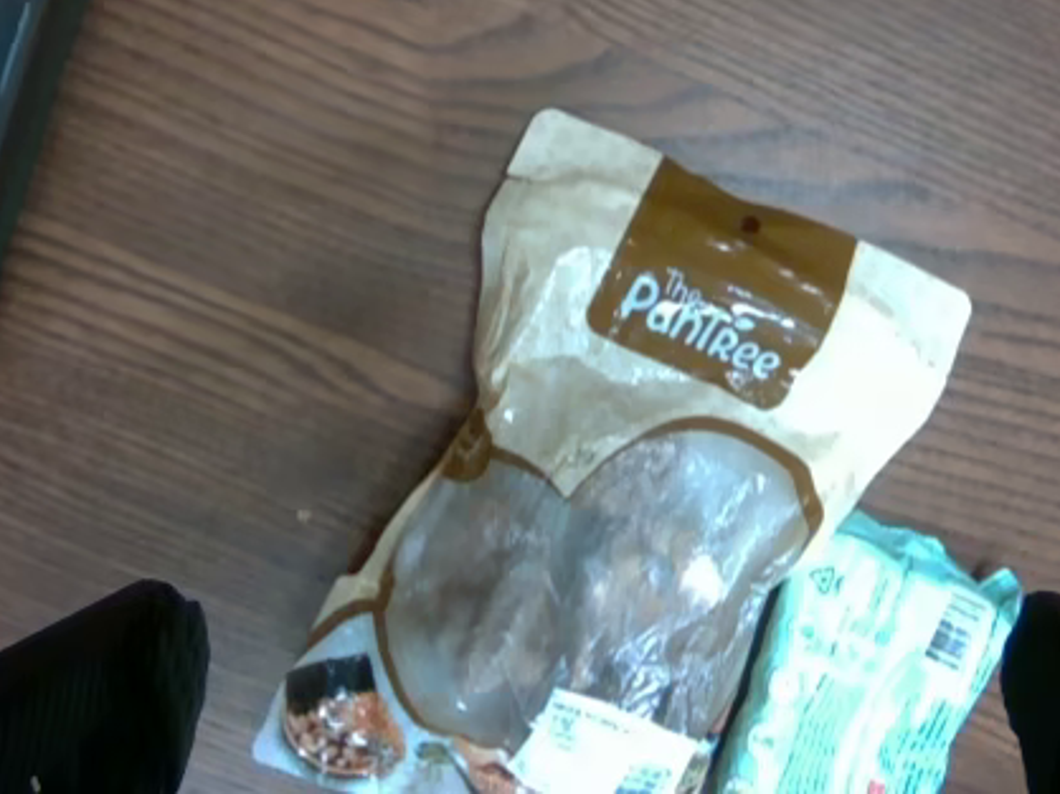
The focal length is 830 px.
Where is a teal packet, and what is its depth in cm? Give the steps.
Position in the image: (886, 632)
Edges: (765, 641), (963, 720)
Apparent size = √((963 − 765)² + (720 − 641)²) = 213 px
True size ≈ 7.1 cm
Depth = focal length × true size / apparent size = 830 × 7.1 / 213 = 27.7 cm
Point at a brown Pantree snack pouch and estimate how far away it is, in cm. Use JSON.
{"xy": [711, 353], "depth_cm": 25.2}
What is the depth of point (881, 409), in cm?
26.2
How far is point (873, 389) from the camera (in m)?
0.260
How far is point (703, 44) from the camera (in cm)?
27.5
